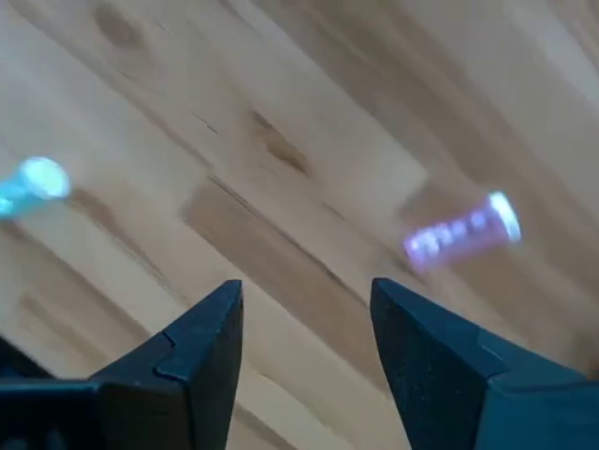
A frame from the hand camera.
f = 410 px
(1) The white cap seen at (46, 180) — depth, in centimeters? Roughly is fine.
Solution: 27 centimeters.
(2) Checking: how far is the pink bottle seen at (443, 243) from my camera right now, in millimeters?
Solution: 255 millimeters.
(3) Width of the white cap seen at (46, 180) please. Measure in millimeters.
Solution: 33 millimeters.
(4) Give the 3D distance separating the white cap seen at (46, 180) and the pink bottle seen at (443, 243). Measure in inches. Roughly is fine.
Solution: 10 inches.
